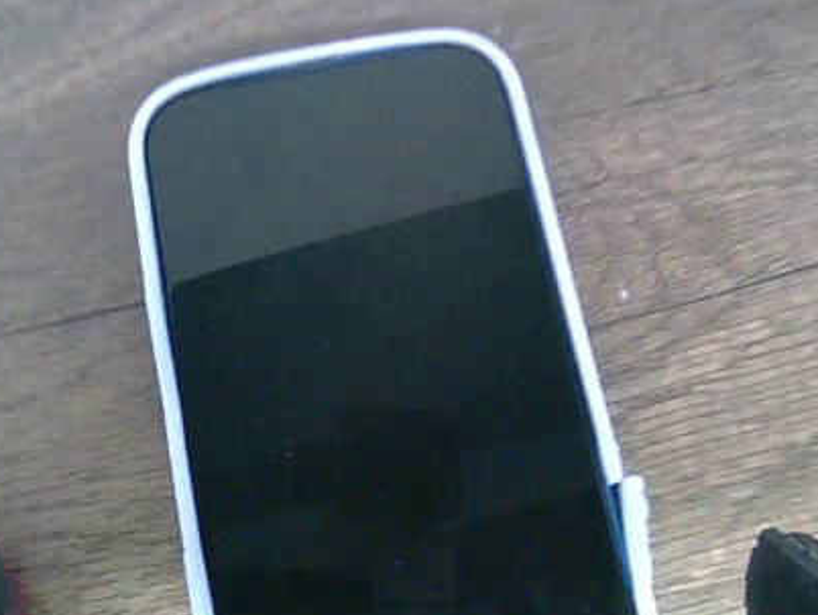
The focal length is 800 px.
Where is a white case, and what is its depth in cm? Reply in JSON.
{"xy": [383, 412], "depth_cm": 13.9}
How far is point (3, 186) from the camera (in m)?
0.163
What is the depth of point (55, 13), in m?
0.171
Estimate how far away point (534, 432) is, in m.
0.138
